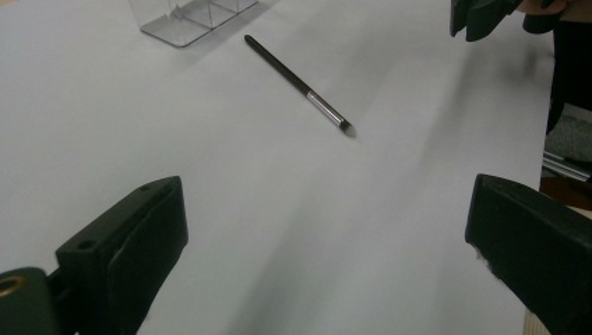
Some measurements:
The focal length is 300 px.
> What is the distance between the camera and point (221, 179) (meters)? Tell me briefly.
Point (221, 179) is at a depth of 0.197 m.
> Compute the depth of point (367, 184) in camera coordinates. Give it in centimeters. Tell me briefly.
The estimated depth of point (367, 184) from the camera is 20.4 cm.
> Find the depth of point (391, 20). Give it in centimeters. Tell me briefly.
The camera sees point (391, 20) at a depth of 34.4 cm.
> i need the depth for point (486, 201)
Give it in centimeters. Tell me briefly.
The distance between the lens and point (486, 201) is 8.2 cm.
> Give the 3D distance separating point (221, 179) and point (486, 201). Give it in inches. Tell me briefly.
Straight-line distance, point (221, 179) to point (486, 201): 6.0 in.
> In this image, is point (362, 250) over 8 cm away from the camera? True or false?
True.
